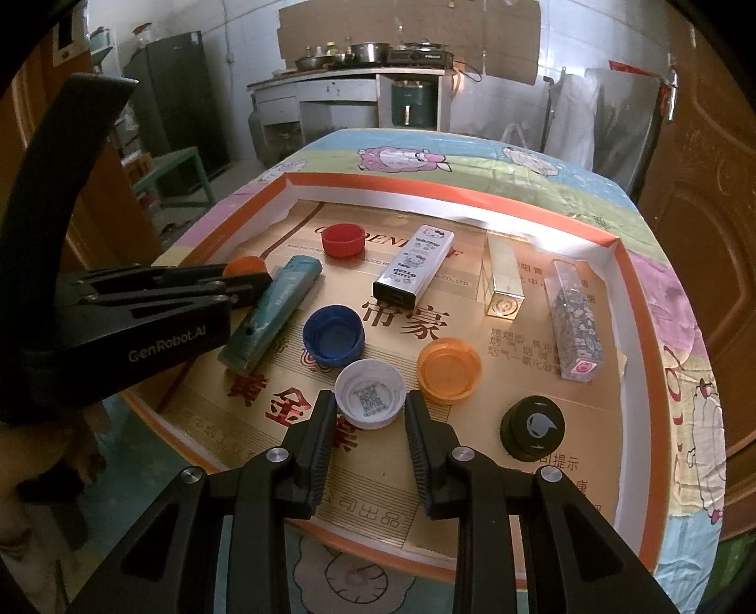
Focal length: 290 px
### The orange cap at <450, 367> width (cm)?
3 centimeters

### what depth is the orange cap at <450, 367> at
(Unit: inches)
5 inches

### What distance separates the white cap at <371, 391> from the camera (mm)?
129 millimeters

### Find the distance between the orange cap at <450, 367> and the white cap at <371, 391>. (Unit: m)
0.04 meters

